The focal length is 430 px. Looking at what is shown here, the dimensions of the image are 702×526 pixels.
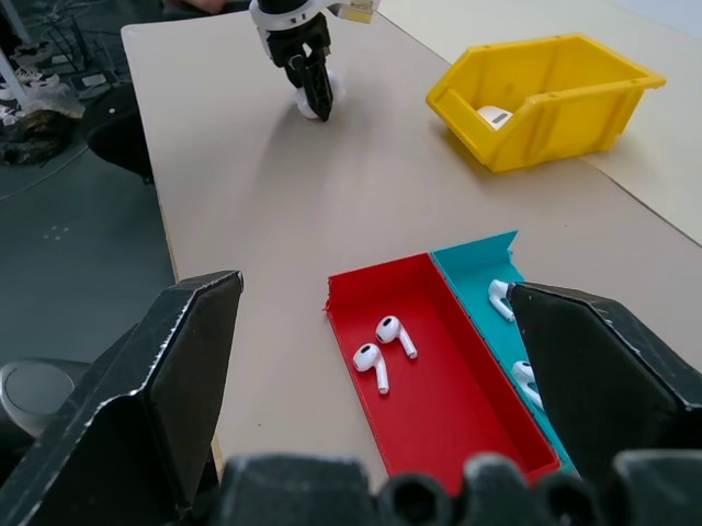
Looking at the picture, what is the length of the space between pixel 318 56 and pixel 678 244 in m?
0.354

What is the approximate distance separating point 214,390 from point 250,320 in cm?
21.4

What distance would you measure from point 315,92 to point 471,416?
34.4 centimetres

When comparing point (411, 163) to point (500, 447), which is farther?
point (411, 163)

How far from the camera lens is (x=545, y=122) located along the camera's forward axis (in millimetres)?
373

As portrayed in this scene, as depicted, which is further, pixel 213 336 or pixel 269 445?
pixel 269 445

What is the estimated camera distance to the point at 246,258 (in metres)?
0.328

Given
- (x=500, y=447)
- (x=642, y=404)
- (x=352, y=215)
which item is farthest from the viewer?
(x=352, y=215)

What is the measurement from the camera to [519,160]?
0.397m

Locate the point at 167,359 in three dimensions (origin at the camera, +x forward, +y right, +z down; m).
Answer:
(0.061, -0.025, 0.014)

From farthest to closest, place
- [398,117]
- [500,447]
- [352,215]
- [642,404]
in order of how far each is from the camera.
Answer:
[398,117] > [352,215] > [500,447] > [642,404]

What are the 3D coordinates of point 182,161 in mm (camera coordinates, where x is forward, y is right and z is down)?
(418, -158, -97)

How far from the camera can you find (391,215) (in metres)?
0.363

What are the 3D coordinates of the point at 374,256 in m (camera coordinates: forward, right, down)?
(0.330, 0.022, -0.003)

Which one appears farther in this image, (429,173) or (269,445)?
(429,173)

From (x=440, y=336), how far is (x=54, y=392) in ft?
1.113

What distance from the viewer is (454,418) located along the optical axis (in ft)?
0.792

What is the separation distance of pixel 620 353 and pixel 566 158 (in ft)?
1.342

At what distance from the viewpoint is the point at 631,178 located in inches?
15.52

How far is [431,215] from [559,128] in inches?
5.76

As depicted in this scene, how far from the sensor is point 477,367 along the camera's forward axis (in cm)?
25.5

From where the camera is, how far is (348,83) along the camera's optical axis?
0.528 m

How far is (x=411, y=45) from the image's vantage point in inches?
23.87
